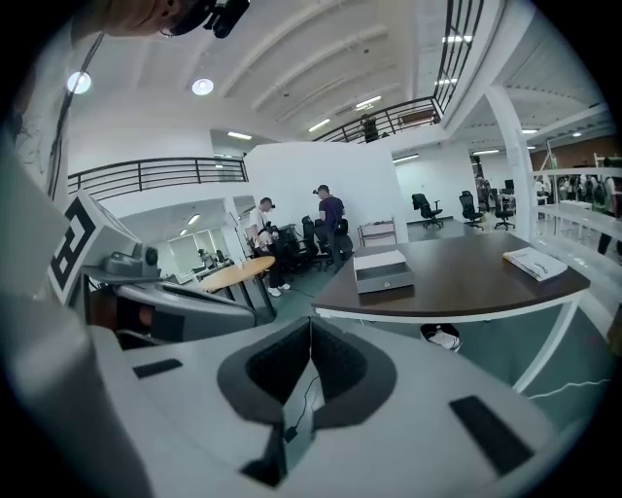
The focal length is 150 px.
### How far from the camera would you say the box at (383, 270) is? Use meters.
Approximately 0.658 m

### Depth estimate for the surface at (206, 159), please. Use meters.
Approximately 3.288 m

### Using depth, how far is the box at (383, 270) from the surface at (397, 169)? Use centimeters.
Approximately 528.2 cm

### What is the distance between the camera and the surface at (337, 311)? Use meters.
Approximately 0.551 m

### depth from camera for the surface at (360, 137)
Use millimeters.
Approximately 3739 mm

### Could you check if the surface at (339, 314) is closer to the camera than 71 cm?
Yes

